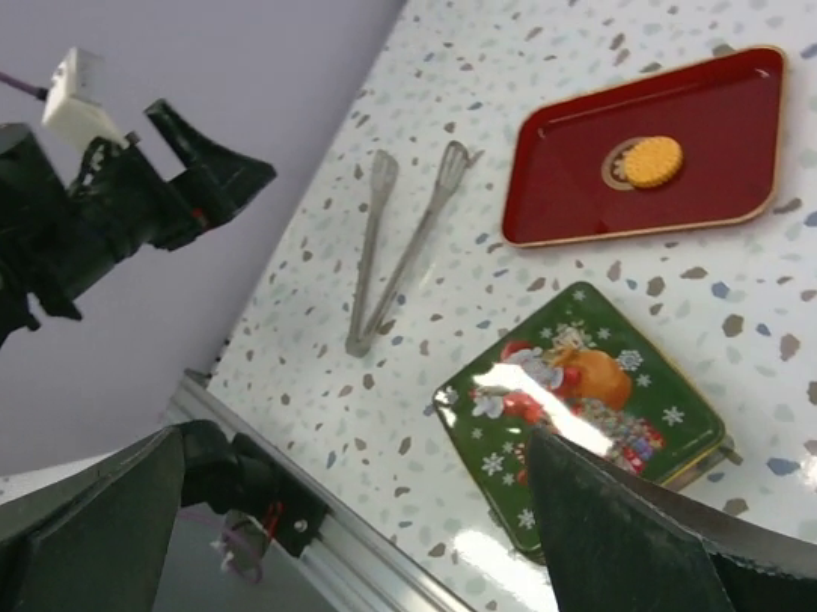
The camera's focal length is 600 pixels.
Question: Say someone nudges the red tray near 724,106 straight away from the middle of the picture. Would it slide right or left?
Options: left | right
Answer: right

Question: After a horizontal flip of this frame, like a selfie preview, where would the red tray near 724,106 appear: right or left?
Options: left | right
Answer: left

